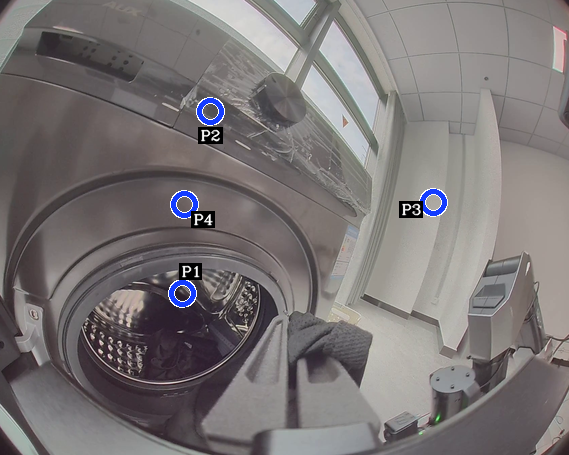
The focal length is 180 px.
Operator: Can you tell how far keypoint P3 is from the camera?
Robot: 1815 mm
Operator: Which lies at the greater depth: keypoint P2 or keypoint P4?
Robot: keypoint P4
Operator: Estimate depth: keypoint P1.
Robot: 422 mm
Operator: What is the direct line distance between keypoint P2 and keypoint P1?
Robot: 462 mm
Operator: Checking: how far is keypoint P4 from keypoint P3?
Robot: 2630 mm
